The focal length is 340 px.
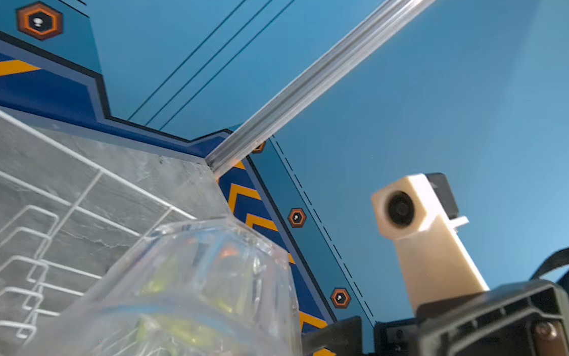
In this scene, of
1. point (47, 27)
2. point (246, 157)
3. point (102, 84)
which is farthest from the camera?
point (246, 157)

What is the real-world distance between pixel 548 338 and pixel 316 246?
64.7cm

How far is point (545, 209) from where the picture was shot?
0.584 metres

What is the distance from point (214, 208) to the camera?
718mm

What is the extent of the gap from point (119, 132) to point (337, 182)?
1.419ft

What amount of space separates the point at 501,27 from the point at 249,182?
0.600 m

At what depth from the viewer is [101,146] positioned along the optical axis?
553 millimetres

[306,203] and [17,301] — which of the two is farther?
[306,203]

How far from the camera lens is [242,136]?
0.827 meters

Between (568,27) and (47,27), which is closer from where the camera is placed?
(47,27)

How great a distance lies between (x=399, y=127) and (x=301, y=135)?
0.219 m

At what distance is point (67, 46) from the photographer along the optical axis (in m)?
0.461

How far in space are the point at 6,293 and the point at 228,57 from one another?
1.459ft

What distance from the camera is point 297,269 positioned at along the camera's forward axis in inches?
30.38

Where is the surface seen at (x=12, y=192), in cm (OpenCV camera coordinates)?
(-29.4, 1.8, 39.3)

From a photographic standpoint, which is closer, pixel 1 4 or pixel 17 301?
pixel 17 301

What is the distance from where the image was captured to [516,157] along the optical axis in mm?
614

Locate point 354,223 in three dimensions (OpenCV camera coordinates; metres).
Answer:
(0.154, 0.094, 0.729)

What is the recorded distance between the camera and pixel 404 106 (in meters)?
0.710

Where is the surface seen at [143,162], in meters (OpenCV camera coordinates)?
(-0.241, -0.021, 0.615)

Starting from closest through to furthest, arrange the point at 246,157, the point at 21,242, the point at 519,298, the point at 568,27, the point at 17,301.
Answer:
the point at 519,298 → the point at 17,301 → the point at 21,242 → the point at 568,27 → the point at 246,157

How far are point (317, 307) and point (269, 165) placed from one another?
1.081ft

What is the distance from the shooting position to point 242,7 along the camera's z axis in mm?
550
